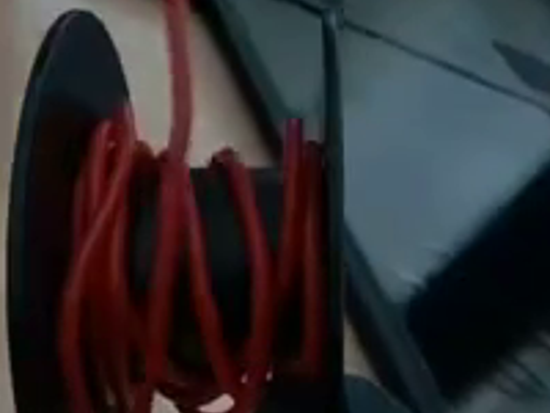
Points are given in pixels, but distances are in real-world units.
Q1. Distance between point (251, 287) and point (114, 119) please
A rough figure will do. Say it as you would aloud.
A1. Three centimetres.

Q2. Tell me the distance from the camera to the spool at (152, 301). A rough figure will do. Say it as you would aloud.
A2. Eleven centimetres.

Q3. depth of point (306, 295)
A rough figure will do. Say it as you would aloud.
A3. Eleven centimetres.

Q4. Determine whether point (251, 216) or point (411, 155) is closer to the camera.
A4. Point (251, 216).

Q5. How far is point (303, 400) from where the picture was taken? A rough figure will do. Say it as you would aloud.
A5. Ten centimetres.

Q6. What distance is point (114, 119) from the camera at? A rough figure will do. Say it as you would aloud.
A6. Twelve centimetres.

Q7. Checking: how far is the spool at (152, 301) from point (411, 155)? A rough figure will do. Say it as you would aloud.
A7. Two hundred ninety centimetres.

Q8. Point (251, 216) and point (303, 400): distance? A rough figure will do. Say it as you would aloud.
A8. Three centimetres.

